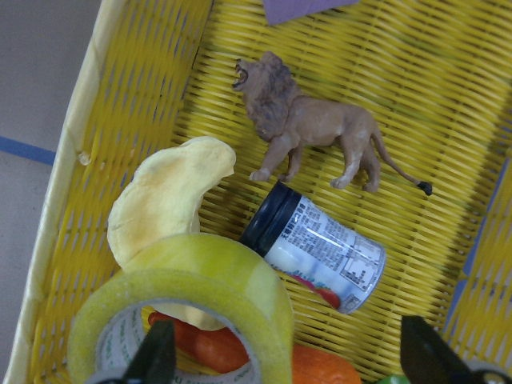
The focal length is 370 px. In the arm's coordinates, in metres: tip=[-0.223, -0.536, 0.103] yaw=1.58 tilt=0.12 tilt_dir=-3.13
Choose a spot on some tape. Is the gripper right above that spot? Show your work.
Tape: at (209, 272)
Where the gripper would land: (283, 316)
Offset right in the picture ≈ -0.034 m
Offset up in the picture ≈ 0.023 m
Picture right, in the arm's axes = (cos(yaw), sin(yaw)) = (cos(1.58), sin(1.58)) = (-0.009, 1.000)
Picture up, in the arm's axes = (-sin(yaw), cos(yaw)) = (-1.000, -0.009)
Move = offset right × picture right + offset up × picture up = -0.034 × (-0.009, 1.000) + 0.023 × (-1.000, -0.009) = (-0.023, -0.034) m
Target = tip + move = (-0.223, -0.536) + (-0.023, -0.034) = (-0.246, -0.570) m
Length of the move = √((-0.023)² + (-0.034)²) = 0.041 m
Lined up (within 0.02 m)? 0.041 ≥ 0.02, so no
